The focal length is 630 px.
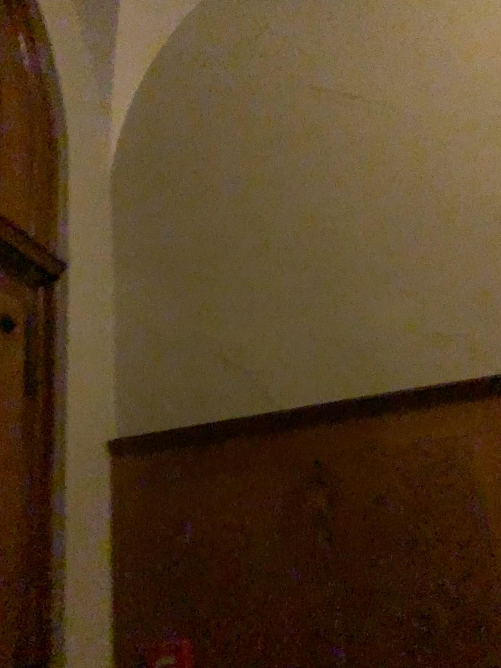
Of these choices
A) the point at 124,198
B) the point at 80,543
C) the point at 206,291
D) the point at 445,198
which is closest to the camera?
the point at 80,543

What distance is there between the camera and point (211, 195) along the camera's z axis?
8.67 feet

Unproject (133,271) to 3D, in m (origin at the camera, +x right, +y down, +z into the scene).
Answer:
(-0.49, -0.26, 2.63)

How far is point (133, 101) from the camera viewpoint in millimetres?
2912

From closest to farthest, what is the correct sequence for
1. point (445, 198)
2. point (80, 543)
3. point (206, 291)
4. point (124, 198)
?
point (80, 543) → point (445, 198) → point (206, 291) → point (124, 198)

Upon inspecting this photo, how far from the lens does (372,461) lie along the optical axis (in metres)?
2.07

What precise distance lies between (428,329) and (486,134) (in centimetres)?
82

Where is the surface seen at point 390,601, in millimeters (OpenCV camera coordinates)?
(428, 819, 1909)

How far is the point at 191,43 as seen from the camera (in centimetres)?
295

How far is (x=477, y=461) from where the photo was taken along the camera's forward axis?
6.45 feet

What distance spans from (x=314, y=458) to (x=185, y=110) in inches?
66.1

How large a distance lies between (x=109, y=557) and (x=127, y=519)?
5.4 inches

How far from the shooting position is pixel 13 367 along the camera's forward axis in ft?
6.52

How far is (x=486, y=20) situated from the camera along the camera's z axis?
2.53 metres

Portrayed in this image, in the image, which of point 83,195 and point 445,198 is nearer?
point 445,198

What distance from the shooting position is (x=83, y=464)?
2.15 meters

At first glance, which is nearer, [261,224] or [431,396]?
[431,396]

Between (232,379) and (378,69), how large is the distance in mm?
1434

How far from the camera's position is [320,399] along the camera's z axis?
2.25 m

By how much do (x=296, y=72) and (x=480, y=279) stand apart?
125 cm

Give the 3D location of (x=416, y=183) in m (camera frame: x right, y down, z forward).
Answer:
(0.64, -0.58, 2.38)

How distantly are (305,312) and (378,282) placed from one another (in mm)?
290

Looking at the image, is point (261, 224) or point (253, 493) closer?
point (253, 493)
